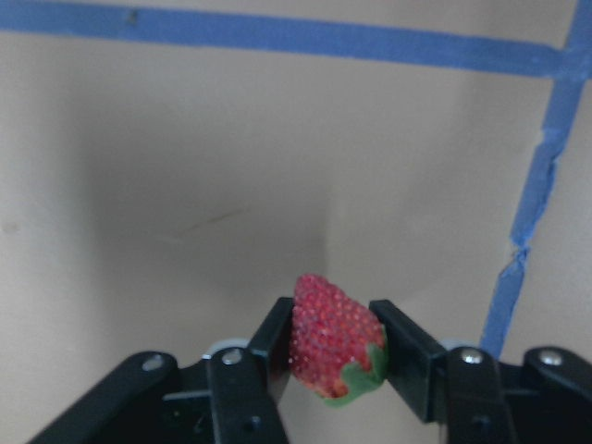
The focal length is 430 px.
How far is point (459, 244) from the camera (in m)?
0.156
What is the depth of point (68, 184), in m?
0.151
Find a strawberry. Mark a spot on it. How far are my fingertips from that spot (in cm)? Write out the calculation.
Where the fingertips would meet: pixel (334, 325), depth ≈ 15.9 cm
Strawberry: pixel (338, 341), depth ≈ 12.0 cm
Forward = object depth - fingertip depth = 12.0 - 15.9 = -3.9 cm
Right of the fingertips ≈ -0.2 cm
Down from the fingertips ≈ -0.5 cm
Distance = sqrt(forward^2 + right^2 + down^2) = sqrt((-3.9)^2 + (-0.2)^2 + (-0.5)^2) = 3.9 cm
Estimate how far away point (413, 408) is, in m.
0.115
